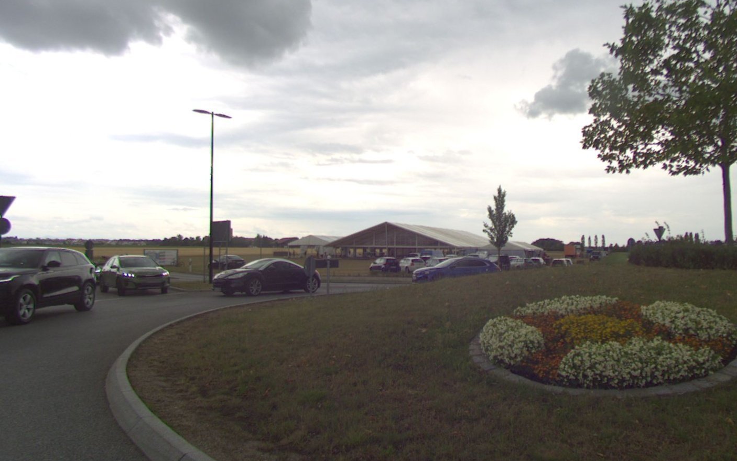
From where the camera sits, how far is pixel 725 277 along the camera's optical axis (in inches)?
326

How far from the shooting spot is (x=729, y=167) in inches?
433

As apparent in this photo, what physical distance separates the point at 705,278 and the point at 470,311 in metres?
4.29

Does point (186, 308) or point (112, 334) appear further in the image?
point (186, 308)

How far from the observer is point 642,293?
7.22m

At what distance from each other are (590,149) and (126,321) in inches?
445

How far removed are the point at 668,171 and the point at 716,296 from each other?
5498mm

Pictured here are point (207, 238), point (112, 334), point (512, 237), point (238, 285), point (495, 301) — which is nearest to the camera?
point (495, 301)

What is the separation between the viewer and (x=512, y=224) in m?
31.7

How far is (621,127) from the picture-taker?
41.7ft

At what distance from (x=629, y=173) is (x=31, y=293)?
13652 mm

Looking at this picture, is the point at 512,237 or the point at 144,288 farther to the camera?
the point at 512,237

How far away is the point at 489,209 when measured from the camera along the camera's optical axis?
32.4 meters

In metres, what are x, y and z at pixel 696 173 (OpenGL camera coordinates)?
(7.16, 1.20, -10.95)

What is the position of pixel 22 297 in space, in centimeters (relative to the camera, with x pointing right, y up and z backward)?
(-735, -140, -1170)

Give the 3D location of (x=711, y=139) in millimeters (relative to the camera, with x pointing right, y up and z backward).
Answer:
(7545, 1953, -11028)

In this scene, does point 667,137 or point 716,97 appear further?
point 667,137

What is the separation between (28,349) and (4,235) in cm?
1321

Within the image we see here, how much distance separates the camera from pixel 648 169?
11.7 meters

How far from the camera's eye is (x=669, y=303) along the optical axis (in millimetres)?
5819

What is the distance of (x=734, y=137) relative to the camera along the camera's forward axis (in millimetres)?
9331

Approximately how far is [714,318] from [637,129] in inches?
280

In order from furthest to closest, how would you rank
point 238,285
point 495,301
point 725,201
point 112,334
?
point 238,285 → point 725,201 → point 112,334 → point 495,301
